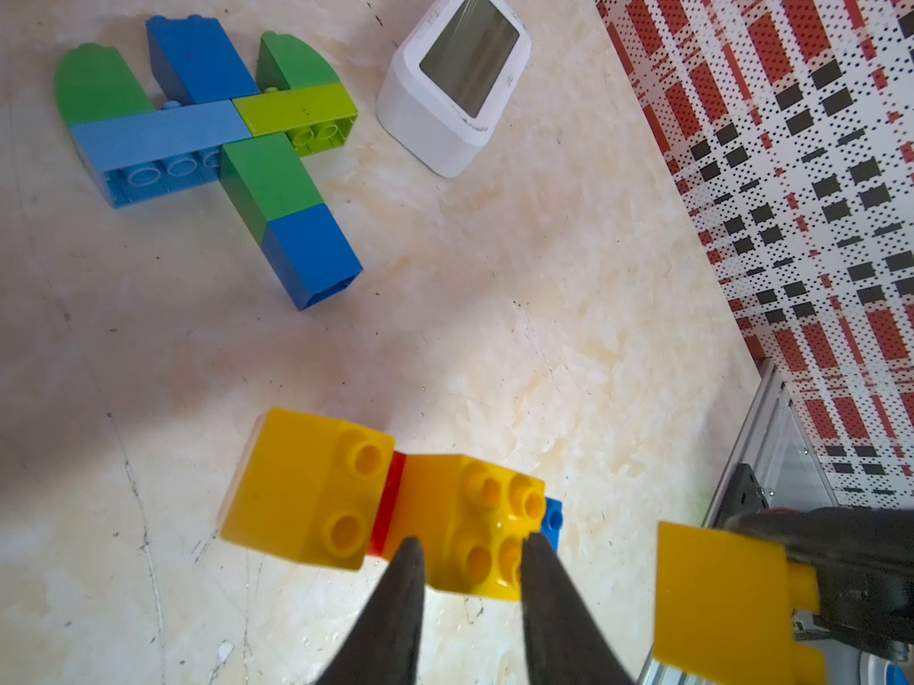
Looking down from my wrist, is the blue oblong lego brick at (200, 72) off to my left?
yes

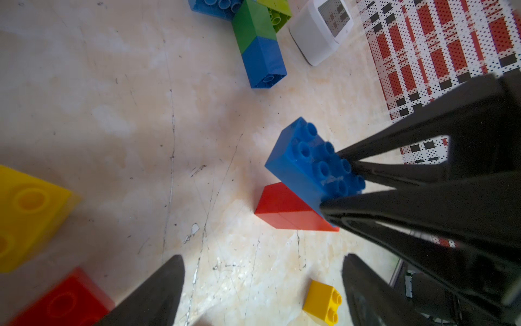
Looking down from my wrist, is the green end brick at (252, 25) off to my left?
yes

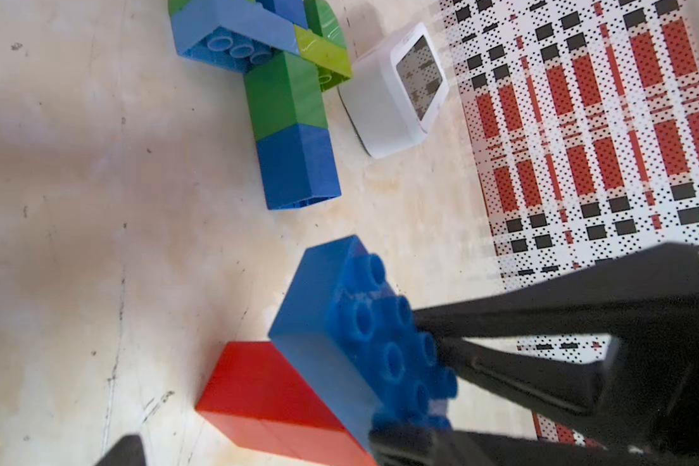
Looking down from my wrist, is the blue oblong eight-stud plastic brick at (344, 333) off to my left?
no

